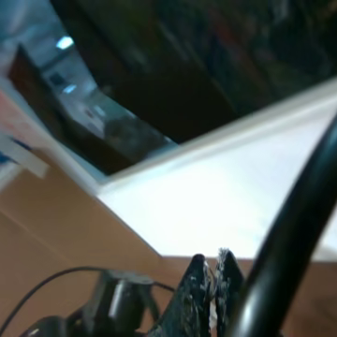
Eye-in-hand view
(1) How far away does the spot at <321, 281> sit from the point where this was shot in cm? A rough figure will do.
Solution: Roughly 62 cm
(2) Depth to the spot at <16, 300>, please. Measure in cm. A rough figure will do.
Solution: Roughly 95 cm
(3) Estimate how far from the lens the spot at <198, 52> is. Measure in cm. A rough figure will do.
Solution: Roughly 68 cm
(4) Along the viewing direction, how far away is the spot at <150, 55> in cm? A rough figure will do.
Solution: Roughly 76 cm
